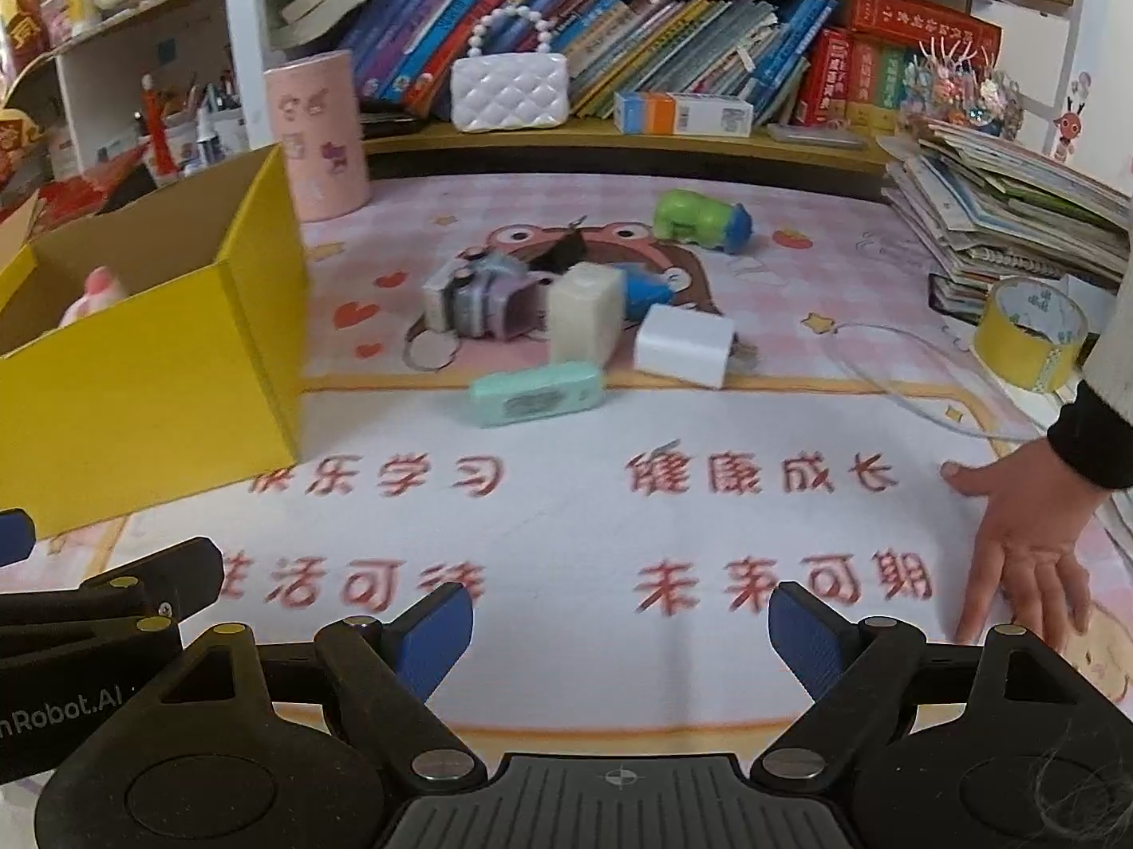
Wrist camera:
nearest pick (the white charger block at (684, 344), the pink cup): the white charger block
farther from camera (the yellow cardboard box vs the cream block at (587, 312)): the cream block
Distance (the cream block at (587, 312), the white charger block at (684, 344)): 55 mm
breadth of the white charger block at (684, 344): 51 mm
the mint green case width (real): 26 mm
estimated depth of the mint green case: 293 mm
